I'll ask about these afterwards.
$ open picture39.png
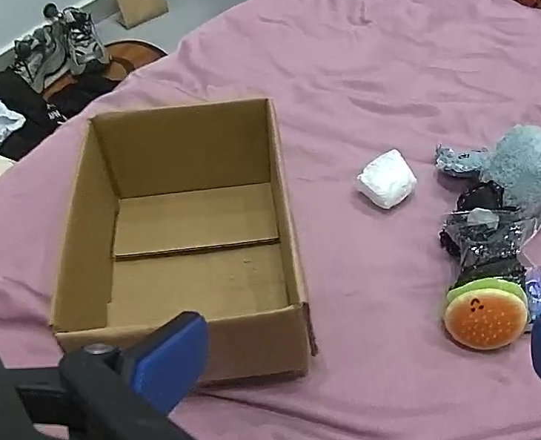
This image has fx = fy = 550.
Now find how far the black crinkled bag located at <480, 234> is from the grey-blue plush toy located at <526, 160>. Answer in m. 0.072 m
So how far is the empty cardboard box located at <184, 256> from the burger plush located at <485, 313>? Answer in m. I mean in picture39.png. 0.235 m
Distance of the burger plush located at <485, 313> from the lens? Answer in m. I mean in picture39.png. 0.345 m
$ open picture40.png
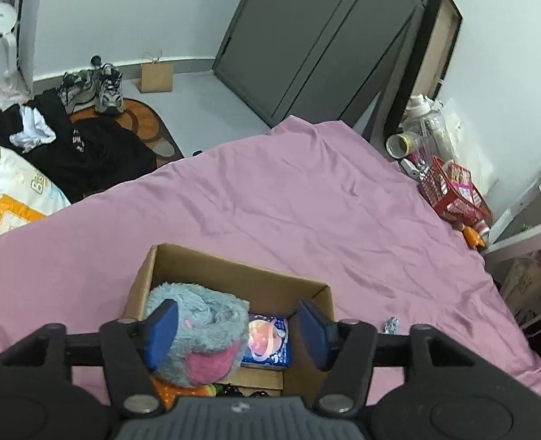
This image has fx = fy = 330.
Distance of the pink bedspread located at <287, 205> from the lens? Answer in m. 0.447 m
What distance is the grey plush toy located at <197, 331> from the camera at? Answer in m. 0.206 m
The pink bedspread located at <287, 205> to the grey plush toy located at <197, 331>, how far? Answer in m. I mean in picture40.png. 0.267 m
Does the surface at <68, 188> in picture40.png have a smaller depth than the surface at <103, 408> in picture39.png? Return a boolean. False
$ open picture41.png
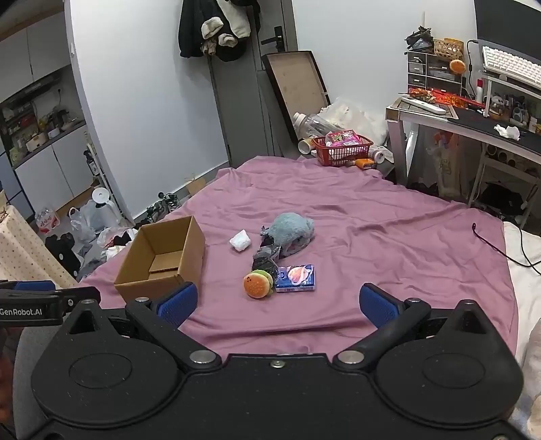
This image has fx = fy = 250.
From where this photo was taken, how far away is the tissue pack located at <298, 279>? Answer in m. 0.446 m
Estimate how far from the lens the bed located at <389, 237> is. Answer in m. 0.514 m
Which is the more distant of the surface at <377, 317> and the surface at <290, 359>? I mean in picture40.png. The surface at <377, 317>
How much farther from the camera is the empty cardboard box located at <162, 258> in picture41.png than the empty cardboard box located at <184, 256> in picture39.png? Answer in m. 0.145 m
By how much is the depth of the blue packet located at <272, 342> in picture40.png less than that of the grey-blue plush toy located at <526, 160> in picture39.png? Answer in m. 0.103 m
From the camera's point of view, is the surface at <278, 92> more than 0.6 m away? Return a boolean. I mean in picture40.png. True
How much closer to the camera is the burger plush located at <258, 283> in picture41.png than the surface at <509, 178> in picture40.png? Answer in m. 0.457 m
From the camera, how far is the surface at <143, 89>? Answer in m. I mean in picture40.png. 1.192 m
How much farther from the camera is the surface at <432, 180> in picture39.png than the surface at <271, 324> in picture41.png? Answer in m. 0.078 m
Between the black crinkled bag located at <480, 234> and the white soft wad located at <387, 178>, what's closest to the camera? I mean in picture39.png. The black crinkled bag
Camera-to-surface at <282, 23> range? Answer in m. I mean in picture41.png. 1.033 m
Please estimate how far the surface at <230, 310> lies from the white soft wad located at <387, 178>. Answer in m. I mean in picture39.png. 0.169 m
